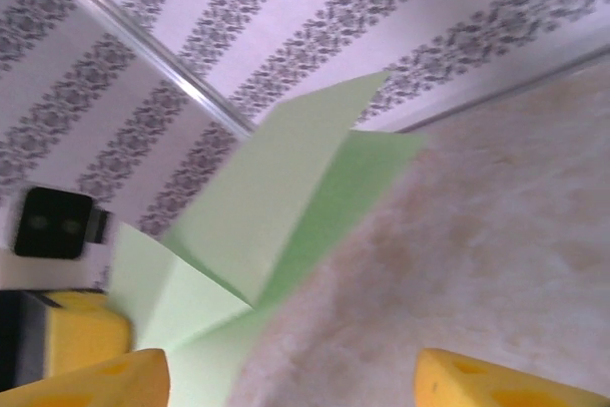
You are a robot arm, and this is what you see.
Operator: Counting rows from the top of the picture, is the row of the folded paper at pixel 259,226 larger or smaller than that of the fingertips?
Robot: The row number is smaller for the folded paper at pixel 259,226.
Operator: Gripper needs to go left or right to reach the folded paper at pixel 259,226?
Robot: Left, that's it.
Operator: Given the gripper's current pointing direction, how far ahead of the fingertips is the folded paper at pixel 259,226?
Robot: It's 6.9 cm.
